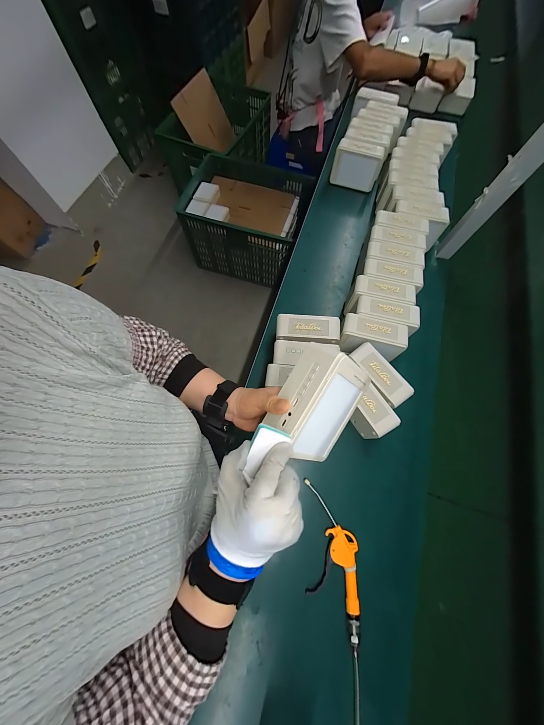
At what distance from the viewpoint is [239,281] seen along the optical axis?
1635mm

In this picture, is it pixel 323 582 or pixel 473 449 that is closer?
pixel 323 582

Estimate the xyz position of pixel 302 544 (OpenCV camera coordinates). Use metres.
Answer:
(0.061, 0.360, 0.485)

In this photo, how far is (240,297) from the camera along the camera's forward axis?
5.351 ft

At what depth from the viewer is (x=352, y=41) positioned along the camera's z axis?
869mm

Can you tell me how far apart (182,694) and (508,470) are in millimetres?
798

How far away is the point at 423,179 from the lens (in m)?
0.68

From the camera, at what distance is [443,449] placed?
2.256 ft

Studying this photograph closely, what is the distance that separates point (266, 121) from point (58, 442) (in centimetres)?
226.3

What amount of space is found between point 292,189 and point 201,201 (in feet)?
1.71

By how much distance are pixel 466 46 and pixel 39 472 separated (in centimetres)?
187.5

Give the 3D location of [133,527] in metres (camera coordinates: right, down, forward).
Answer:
(-0.122, 0.145, 0.216)

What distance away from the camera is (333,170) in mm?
793

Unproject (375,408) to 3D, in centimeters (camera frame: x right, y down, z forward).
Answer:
(19.9, 8.8, 47.0)

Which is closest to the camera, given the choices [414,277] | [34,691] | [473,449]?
[34,691]

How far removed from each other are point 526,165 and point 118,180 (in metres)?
2.36

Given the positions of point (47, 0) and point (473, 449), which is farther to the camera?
point (47, 0)

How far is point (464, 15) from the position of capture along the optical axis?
1215mm

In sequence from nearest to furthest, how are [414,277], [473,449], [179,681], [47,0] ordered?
[179,681]
[414,277]
[473,449]
[47,0]

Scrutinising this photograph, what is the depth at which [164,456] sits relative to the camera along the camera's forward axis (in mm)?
254

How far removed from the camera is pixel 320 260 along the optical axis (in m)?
0.72

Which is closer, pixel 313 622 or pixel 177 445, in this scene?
pixel 177 445

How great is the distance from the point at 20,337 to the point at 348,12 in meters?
1.38
